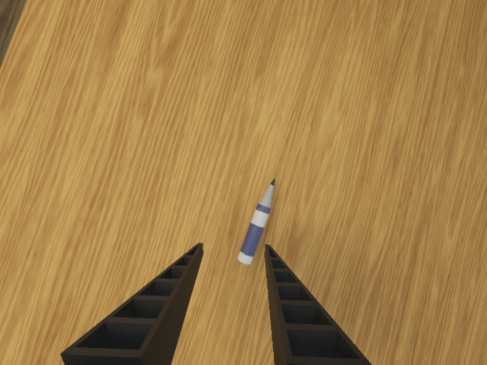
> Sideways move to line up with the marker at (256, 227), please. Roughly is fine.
right by 0.02 metres
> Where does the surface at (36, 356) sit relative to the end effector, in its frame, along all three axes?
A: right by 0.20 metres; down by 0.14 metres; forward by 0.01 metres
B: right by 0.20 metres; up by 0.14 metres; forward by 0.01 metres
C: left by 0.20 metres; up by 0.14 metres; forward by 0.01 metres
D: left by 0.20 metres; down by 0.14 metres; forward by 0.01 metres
D
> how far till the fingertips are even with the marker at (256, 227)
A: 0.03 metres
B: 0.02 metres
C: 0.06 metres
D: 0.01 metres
C
